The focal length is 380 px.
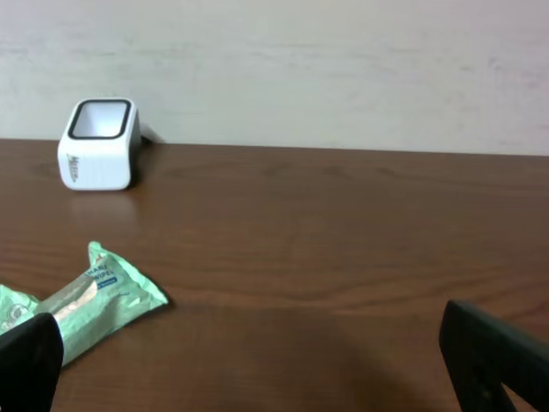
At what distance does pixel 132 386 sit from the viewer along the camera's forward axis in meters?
0.248

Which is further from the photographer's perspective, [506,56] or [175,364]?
[506,56]

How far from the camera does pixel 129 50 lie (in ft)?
1.720

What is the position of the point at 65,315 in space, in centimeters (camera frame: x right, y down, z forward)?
(-14.3, 7.5, 24.7)

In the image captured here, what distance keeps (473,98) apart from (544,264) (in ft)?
0.940

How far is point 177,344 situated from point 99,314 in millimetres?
61

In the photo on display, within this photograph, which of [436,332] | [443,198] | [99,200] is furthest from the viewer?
[443,198]

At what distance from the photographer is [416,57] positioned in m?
0.544

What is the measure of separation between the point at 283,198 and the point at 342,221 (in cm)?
7.7

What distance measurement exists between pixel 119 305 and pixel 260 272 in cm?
13.1

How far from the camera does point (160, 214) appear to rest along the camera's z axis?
16.78 inches

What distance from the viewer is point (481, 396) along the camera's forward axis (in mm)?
86

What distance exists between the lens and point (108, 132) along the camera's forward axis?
0.463 metres

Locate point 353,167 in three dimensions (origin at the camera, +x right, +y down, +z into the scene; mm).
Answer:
(112, -55, 555)

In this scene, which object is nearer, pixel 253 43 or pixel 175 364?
pixel 175 364

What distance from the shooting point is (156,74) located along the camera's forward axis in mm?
543

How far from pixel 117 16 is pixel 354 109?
365 millimetres

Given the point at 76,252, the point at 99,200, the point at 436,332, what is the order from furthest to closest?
1. the point at 99,200
2. the point at 76,252
3. the point at 436,332

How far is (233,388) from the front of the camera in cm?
25.3

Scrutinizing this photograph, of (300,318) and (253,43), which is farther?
(253,43)

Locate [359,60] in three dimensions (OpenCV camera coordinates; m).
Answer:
(0.119, -0.205, 0.543)

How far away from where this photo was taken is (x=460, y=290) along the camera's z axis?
1.145 ft

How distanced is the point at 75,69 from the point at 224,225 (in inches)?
13.84
